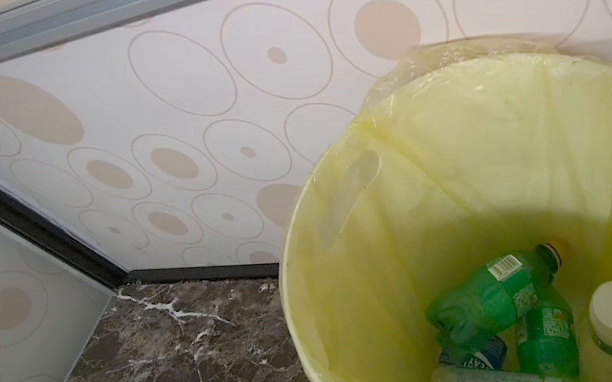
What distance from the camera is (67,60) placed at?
0.517 metres

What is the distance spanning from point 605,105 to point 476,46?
0.105 m

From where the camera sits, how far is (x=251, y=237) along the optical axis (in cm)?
71.9

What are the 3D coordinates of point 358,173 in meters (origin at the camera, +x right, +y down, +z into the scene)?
(0.045, -0.014, 0.359)

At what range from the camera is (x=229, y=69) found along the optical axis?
0.459m

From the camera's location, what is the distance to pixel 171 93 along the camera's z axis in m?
0.512

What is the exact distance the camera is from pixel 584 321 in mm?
404

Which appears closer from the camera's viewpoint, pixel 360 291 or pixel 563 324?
pixel 360 291

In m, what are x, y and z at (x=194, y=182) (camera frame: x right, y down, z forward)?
(-0.138, -0.012, 0.640)

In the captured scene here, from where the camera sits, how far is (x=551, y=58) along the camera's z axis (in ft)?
0.932

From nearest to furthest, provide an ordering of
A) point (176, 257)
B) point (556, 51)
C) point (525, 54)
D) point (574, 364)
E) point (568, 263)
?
point (525, 54) → point (556, 51) → point (574, 364) → point (568, 263) → point (176, 257)

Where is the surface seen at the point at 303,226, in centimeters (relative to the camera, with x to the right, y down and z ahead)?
(0.1, 2.3, 31.6)

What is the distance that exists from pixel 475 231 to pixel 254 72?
0.896ft

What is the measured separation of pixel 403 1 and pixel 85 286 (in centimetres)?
78.0

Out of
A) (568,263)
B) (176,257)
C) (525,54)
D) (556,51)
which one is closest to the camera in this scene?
(525,54)

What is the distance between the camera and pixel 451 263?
0.456 meters

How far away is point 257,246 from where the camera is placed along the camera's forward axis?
733 millimetres

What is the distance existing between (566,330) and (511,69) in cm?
25.8

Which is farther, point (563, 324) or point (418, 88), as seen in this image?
point (563, 324)

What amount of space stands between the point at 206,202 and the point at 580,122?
1.676 ft

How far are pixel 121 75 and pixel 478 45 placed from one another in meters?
0.370

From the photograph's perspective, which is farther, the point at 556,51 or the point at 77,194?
the point at 77,194

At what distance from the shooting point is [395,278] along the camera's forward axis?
41.1 cm
